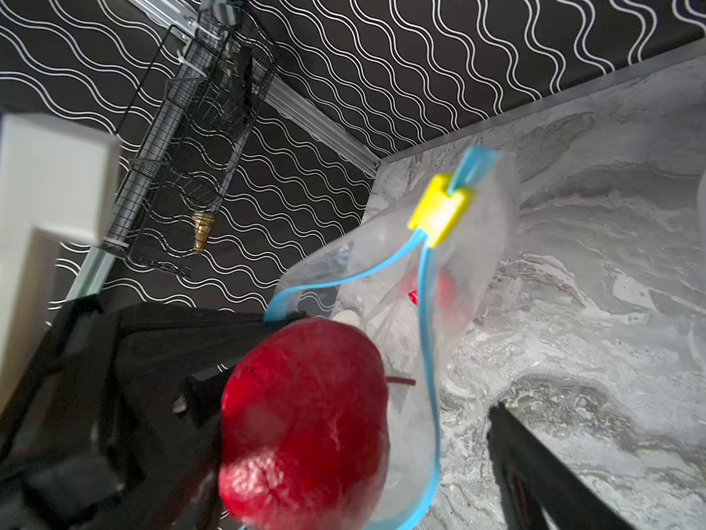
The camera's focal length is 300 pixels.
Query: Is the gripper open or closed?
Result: Open
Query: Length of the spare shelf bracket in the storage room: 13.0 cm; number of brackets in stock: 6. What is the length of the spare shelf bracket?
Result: 13.0 cm
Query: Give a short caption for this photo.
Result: Red apple-like object beside a clear slider bag
Query: How much more depth does point [591, 470] have than the larger red round at pixel [306, 426]? (in centimetres) Round it.
Result: about 15 centimetres
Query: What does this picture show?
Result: A shiny red apple-like object is near a dark gripper and a clear bag with blue edging and a yellow slider, on a grey marbled surface with a wavy-patterned backdrop and a black wire rack.
Query: How far is it from point [70, 330] over to the larger red round at pixel [306, 426]? (in centimetres) Round it.
Result: about 12 centimetres
